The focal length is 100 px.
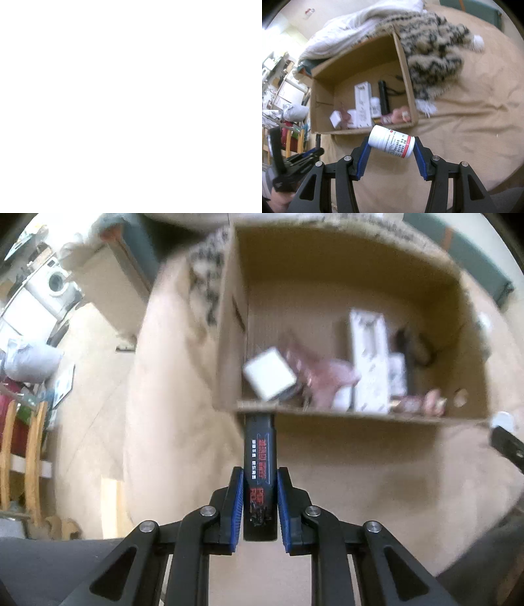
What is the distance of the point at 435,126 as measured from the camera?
0.197m

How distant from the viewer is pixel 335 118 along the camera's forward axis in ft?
0.923

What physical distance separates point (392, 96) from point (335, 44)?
1.642 ft

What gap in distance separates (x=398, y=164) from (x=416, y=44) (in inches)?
11.79

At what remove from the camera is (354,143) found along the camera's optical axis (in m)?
0.256

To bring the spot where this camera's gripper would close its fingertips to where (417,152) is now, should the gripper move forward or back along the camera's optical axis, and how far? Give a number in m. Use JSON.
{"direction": "back", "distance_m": 0.036}

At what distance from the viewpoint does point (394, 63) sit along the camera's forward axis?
0.254 meters

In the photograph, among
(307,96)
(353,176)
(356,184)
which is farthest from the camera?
(307,96)

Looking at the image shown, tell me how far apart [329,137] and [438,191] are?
362 millimetres

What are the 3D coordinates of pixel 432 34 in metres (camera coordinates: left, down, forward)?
(-0.120, -0.235, 0.213)

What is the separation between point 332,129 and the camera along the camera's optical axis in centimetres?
29.8

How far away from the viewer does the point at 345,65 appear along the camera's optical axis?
0.234m

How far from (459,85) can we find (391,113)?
0.185 m

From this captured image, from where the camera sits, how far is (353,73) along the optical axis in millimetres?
284

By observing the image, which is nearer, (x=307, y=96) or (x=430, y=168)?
(x=430, y=168)

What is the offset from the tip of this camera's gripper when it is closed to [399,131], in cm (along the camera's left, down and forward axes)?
(-1.6, 0.2, 9.5)

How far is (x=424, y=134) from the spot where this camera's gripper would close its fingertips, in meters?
0.098

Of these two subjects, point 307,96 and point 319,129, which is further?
point 307,96

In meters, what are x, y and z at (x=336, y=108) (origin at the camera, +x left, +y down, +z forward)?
(0.194, -0.019, 0.313)

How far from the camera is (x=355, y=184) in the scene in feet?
0.683

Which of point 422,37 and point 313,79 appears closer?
point 422,37

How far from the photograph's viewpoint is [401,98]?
0.240 metres

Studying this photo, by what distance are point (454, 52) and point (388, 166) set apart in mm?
293

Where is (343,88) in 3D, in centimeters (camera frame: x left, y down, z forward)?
(16.7, -8.8, 30.9)

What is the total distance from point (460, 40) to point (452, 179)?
421 millimetres

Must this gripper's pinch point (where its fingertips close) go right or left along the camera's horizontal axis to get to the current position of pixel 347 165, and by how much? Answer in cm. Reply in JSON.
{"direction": "left", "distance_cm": 3.7}

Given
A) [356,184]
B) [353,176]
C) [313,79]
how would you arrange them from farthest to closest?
[313,79], [356,184], [353,176]
